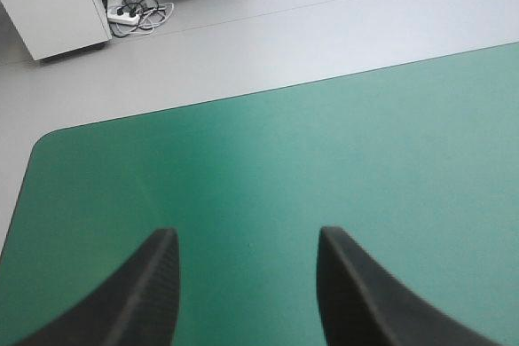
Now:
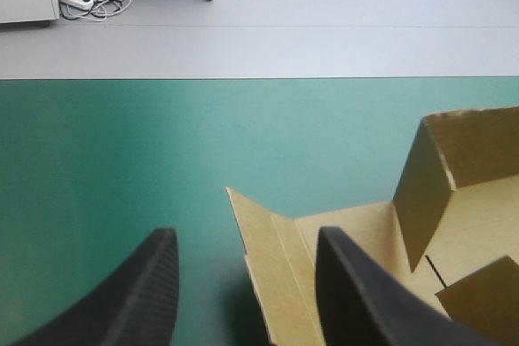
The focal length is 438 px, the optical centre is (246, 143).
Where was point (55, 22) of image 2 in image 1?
[109, 42]
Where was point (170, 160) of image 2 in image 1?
[237, 179]
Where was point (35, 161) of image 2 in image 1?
[121, 198]
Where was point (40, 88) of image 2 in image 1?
[113, 128]
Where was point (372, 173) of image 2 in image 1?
[433, 164]
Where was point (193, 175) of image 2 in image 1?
[260, 191]
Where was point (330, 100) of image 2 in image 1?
[381, 94]
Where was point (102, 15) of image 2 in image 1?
[149, 27]
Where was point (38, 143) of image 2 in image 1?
[121, 181]
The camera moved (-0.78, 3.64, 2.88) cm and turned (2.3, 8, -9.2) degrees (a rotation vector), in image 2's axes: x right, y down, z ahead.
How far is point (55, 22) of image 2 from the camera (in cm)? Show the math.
Same point in image 1: (109, 42)
Lens distortion: small
With the camera's turn undone = (109, 42) rotated by (-2.3, -8, 9.2) degrees = (58, 29)
Shift in y = 29 - 22 = 7 px, too small to triangulate
Estimated depth ≈ 255.5 cm
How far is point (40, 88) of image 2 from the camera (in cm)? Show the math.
Same point in image 1: (113, 128)
Lens distortion: small
With the camera's turn undone = (113, 128) rotated by (-2.3, -8, 9.2) degrees = (46, 118)
Shift in y = 118 - 88 = 30 px
Pixels from centre = 118 - 143 = -25 px
Depth = (focal length · move down - pixels from centre · move ahead) / shift = (438 · 3.64 - (-25) · 2.88) / 30 = (1594.32 - (-72)) / 30 = 1666.32 / 30 = 55.5 cm
